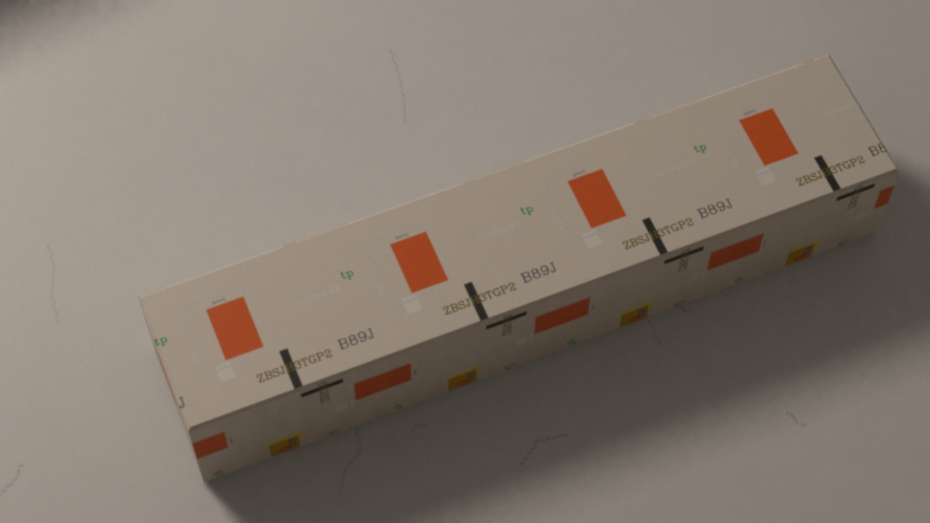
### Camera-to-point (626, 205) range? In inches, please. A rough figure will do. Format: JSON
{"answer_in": 21}

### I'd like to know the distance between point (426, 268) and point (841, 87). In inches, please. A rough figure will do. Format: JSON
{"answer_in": 5}

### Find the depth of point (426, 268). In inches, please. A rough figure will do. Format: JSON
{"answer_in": 21}

